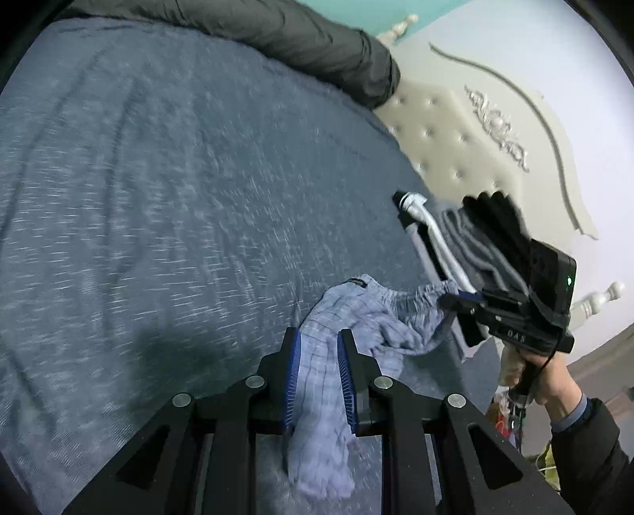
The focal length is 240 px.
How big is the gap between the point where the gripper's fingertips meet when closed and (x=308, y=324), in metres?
0.090

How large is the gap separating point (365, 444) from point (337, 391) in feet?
0.269

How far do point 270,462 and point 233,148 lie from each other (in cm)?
32.7

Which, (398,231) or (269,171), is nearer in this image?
(269,171)

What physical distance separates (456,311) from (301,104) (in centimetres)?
53.4

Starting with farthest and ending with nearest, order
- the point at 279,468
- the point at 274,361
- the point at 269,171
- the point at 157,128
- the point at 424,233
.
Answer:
the point at 424,233
the point at 269,171
the point at 157,128
the point at 279,468
the point at 274,361

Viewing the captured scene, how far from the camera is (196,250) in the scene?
0.593 ft

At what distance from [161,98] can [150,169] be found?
0.145 meters

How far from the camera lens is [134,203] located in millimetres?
151

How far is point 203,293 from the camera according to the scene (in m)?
0.170

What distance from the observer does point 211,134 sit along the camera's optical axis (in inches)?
9.69

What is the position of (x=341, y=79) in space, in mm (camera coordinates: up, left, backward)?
(689, -84, -695)

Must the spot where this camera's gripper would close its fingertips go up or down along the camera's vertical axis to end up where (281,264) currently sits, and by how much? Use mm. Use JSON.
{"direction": "up", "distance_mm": 39}

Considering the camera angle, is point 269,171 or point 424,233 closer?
point 269,171

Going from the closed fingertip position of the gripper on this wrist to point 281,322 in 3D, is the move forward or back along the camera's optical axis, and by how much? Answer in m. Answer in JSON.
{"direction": "forward", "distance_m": 0.079}

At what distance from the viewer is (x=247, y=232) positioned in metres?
0.226

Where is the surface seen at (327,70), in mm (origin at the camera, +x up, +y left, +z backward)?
(683, -30, -638)

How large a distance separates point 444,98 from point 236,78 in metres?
0.736

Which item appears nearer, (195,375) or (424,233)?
(195,375)

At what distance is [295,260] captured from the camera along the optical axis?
256mm

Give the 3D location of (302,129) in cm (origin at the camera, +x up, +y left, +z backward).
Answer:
(26.6, 3.1, -41.5)

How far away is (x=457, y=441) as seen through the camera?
0.151ft

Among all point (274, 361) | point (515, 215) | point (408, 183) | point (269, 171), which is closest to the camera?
point (274, 361)

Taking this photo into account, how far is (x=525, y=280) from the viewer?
1.051 feet

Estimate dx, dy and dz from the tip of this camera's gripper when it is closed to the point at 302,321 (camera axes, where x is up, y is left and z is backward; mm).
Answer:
(-16, 15, -97)

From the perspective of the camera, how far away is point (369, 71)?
2.154 feet

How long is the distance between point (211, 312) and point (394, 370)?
7.40 inches
